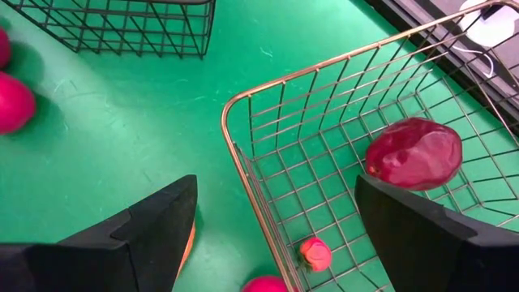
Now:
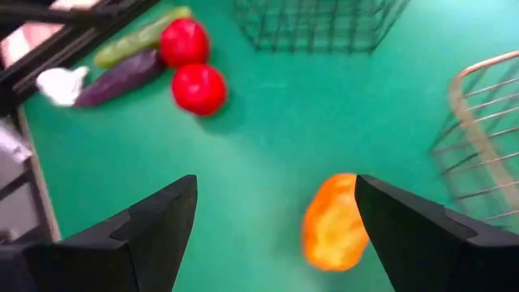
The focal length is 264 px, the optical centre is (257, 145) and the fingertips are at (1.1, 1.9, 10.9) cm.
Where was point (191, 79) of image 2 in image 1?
out of view
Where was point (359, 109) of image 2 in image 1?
[189, 120]
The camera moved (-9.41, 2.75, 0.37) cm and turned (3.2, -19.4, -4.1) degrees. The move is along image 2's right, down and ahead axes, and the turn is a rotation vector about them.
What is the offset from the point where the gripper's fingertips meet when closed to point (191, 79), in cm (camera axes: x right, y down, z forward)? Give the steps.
In image 1: out of view, so can't triangulate
Depth ~ 31.6 cm
Right of the camera = (x - centre x) * depth / focal length = (191 - 257) * 31.6 / 264 = -7.9 cm
Down from the camera = (y - centre y) * depth / focal length = (79 - 145) * 31.6 / 264 = -7.9 cm
From the fingertips = (right, down, depth) - fingertips = (-7.9, -7.9, 31.6) - (1.1, 1.9, 10.9) = (-9.0, -9.8, 20.7) cm
Between the fingers? no
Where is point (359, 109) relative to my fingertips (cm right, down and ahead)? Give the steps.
In image 1: (189, 120)
Lens distortion: small
With the camera's turn undone = (189, 120) rotated by (-3.2, 19.4, 4.1) degrees = (281, 134)
Parallax in x = 281 - 359 = -78 px
Pixels from centre = 281 - 257 = 24 px
Depth = (focal length * move right - pixels from centre * move ahead) / parallax = (264 * (-9.41) - 24 * 0.37) / (-78) = (-2484.24 - 8.88) / (-78) = -2493.12 / (-78) = 32.0 cm
Right of the camera = (x - centre x) * depth / focal length = (359 - 257) * 32.0 / 264 = 12.4 cm
Down from the camera = (y - centre y) * depth / focal length = (109 - 145) * 32.0 / 264 = -4.4 cm
From the fingertips = (right, down, depth) - fingertips = (12.4, -4.4, 32.0) - (1.1, 1.9, 10.9) = (11.3, -6.3, 21.1) cm
Between the fingers? no
